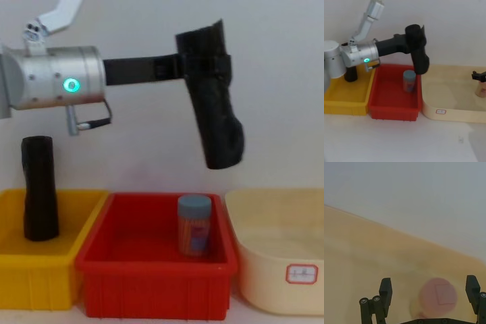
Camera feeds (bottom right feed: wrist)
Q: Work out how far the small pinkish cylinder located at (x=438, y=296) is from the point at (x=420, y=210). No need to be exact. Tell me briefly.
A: Straight line: 12 cm.
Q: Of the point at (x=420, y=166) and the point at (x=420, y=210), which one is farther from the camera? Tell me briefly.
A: The point at (x=420, y=210) is further.
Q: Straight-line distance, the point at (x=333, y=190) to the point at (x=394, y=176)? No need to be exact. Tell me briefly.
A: Best guess: 9 cm.
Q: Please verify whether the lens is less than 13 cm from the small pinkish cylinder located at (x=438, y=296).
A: no
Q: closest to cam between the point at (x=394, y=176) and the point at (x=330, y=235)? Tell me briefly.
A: The point at (x=394, y=176).
